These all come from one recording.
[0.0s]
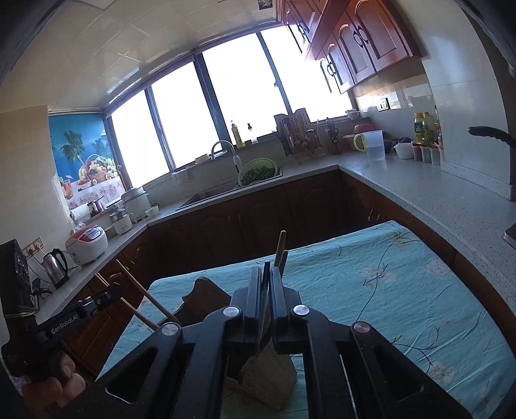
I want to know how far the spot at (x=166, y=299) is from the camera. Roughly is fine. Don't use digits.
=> forty-eight centimetres
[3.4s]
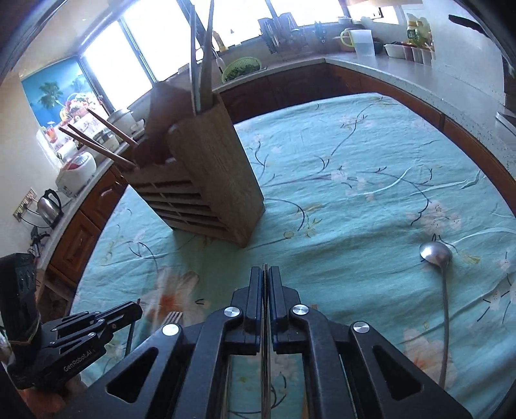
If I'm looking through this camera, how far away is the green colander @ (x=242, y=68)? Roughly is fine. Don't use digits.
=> one hundred ten centimetres
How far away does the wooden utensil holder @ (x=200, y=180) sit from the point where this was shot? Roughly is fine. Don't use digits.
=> fifteen centimetres
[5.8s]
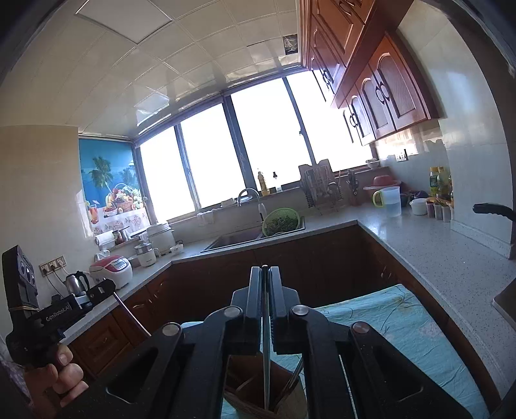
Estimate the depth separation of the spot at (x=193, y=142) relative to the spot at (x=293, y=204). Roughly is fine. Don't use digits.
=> thirty centimetres
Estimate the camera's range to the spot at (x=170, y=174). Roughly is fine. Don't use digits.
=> two hundred thirteen centimetres
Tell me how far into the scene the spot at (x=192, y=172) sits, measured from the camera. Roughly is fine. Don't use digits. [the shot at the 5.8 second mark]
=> two hundred nine centimetres
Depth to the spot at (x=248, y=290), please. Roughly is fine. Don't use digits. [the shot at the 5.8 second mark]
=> ten centimetres
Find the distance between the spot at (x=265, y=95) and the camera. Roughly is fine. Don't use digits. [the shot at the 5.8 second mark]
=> one hundred seventy-eight centimetres
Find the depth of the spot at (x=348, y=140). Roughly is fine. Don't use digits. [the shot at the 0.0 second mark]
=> one hundred thirty-seven centimetres
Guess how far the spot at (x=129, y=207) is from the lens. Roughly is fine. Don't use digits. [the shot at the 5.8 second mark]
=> one hundred ninety-one centimetres
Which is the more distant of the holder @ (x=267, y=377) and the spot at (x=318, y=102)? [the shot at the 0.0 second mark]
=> the spot at (x=318, y=102)
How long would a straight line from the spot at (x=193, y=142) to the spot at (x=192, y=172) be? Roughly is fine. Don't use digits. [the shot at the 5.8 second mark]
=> thirty-four centimetres
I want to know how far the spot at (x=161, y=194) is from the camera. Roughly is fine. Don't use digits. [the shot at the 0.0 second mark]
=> one hundred eighty-five centimetres
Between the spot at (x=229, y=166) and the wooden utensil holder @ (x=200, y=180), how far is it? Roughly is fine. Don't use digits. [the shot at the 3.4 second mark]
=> three centimetres
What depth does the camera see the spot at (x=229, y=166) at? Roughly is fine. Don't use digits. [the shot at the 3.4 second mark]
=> seventeen centimetres
